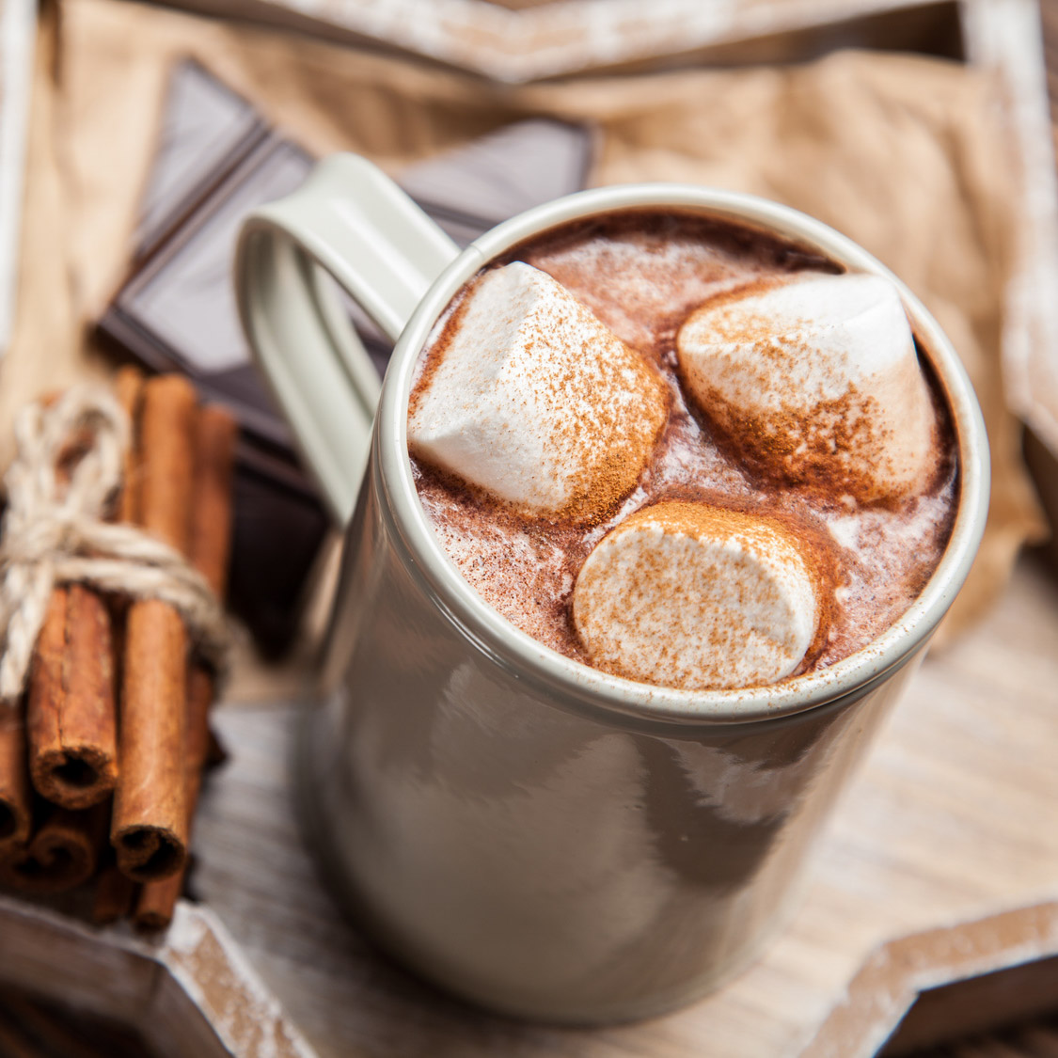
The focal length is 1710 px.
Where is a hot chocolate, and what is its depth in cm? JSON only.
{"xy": [684, 451], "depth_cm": 23.1}
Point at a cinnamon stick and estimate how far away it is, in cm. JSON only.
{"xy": [201, 678], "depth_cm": 28.8}
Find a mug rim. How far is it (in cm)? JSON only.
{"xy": [595, 678], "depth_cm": 20.4}
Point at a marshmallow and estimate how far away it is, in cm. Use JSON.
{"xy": [535, 400], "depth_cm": 21.9}
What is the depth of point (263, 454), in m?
0.326
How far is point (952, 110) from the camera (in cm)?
37.6
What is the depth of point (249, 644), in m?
0.319
